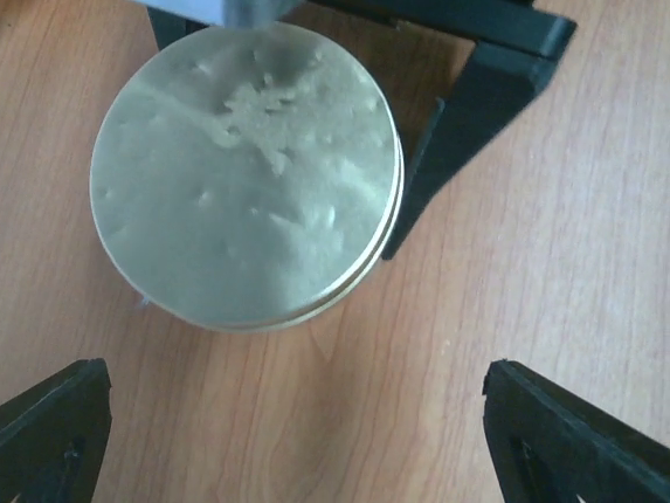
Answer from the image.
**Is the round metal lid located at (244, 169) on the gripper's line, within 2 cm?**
no

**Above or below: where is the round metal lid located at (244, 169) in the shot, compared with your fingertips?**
above

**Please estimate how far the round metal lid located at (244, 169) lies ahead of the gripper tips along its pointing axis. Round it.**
4 cm

